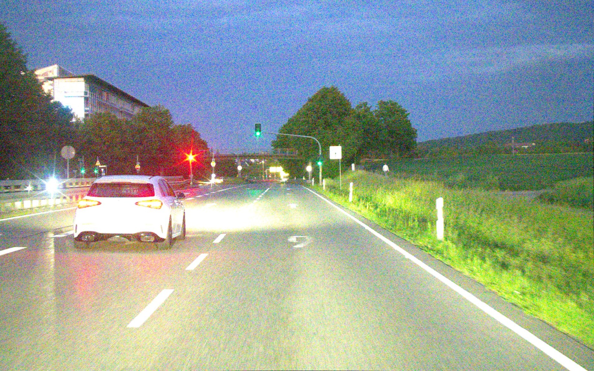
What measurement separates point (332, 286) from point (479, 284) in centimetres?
212

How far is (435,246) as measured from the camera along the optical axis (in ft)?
71.8

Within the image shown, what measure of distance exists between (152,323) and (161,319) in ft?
0.90

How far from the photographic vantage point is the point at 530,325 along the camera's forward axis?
10611 mm

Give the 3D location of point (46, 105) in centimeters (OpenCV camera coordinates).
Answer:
(-1736, -532, 7407)

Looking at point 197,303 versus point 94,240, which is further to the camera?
point 94,240

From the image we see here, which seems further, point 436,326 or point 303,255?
point 303,255

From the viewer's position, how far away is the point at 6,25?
74.5 m

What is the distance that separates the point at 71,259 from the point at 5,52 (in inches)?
2364

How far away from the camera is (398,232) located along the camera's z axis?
86.0 feet

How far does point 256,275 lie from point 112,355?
6813 millimetres

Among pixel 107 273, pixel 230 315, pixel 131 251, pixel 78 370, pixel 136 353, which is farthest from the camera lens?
pixel 131 251

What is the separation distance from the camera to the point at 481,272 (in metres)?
15.6

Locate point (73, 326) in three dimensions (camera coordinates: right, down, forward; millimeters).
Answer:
(-2171, 1405, 10379)

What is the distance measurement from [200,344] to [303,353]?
106cm

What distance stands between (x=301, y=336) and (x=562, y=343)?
2379 millimetres

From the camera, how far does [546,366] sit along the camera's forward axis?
8338 mm

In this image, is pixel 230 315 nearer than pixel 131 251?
Yes

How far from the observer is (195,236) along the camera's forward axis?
24.1 metres

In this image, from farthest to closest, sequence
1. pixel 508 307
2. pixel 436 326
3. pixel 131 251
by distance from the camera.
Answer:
pixel 131 251, pixel 508 307, pixel 436 326

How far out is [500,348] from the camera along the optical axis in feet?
30.1

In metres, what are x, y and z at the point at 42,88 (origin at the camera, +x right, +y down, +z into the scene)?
(-17.36, -6.38, 72.84)

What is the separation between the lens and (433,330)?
1018 centimetres
